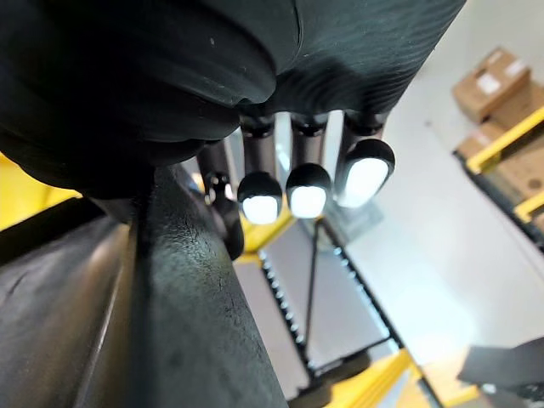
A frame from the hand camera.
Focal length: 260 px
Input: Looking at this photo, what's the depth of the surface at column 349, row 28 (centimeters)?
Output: It's 6.5 centimeters away.
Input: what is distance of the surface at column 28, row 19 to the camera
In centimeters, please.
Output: I'd estimate 4.1 centimeters.
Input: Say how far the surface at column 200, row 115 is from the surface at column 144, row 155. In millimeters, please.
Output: Estimated: 19 millimeters.
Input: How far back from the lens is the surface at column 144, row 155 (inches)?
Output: Close to 2.8 inches.
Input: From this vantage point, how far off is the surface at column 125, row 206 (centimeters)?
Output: I'd say 8.4 centimeters.
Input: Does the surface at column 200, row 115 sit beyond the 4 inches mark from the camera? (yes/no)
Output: no
